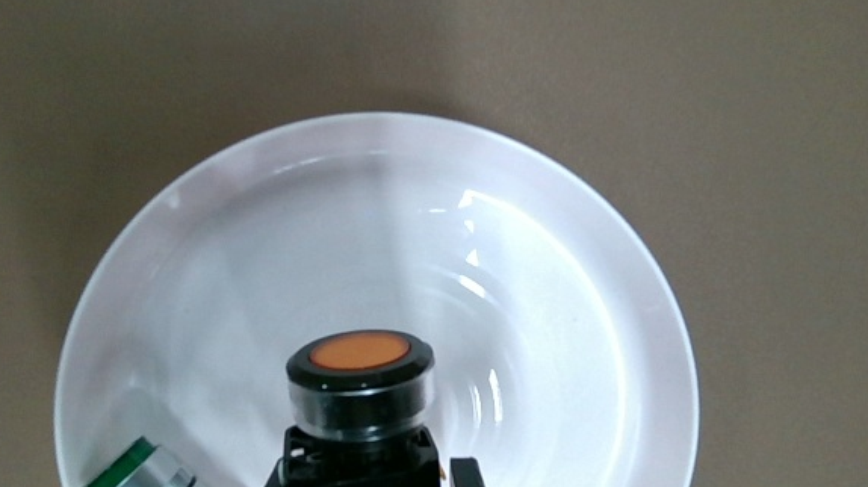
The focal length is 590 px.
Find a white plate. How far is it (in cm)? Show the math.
Location: (431, 227)
Edges: (70, 329), (686, 335)
Span in the image = √((686 - 70)² + (335 - 329)²) = 616 px
Actual span ≈ 17.4 cm
Distance from the camera = focal length × actual span / span in the image = 590 × 17.4 / 616 = 16.7 cm
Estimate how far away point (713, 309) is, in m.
0.186
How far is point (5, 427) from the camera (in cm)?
18.1
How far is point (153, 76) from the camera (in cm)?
16.7
